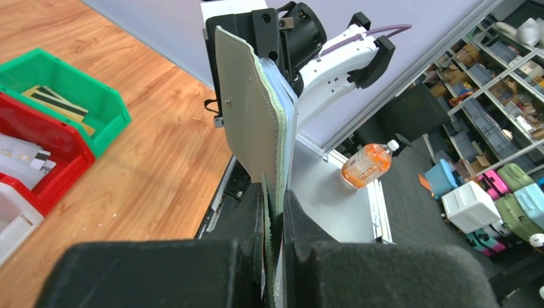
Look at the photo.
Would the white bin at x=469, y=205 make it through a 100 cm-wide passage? Yes.
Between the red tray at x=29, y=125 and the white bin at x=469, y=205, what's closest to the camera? The red tray.
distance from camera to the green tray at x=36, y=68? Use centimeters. Roughly 47.9 cm.
